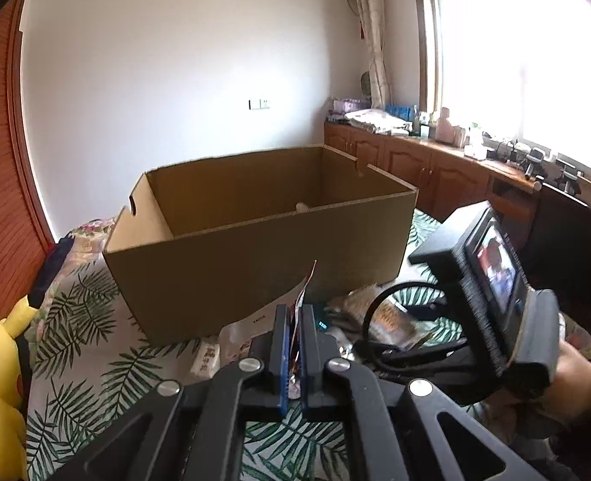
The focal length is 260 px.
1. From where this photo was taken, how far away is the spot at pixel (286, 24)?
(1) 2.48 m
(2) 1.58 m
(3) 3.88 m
(2)
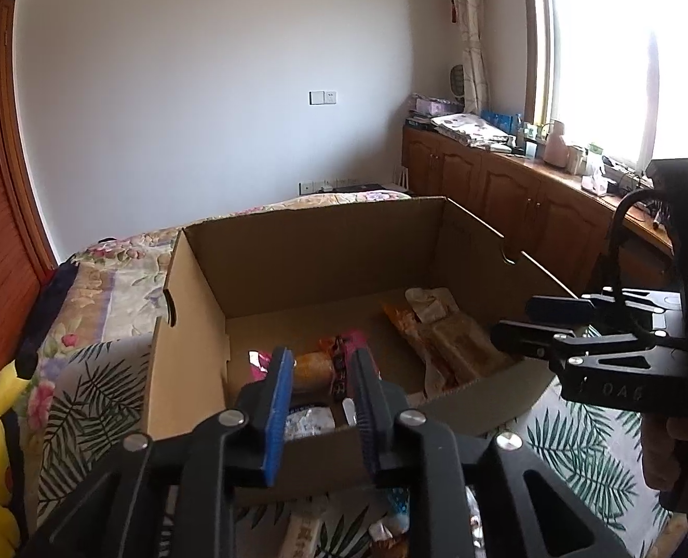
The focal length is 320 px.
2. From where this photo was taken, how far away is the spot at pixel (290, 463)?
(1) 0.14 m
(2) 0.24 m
(1)
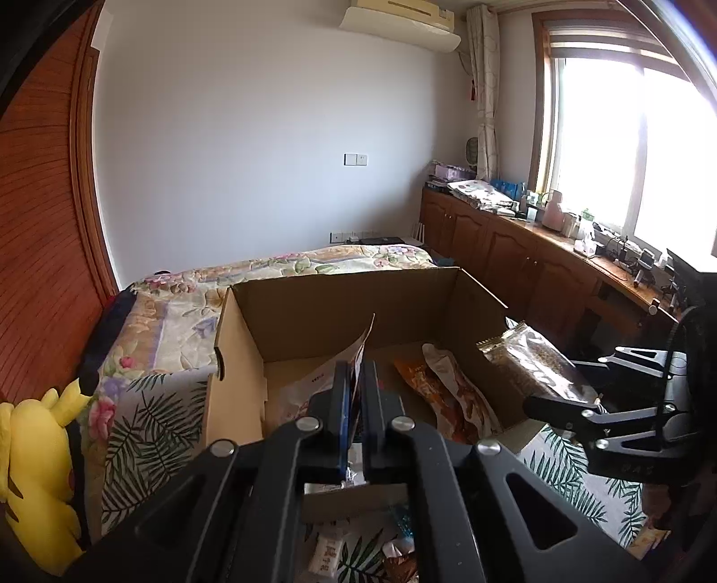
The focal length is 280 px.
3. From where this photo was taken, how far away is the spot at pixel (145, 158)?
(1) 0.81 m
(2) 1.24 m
(2)
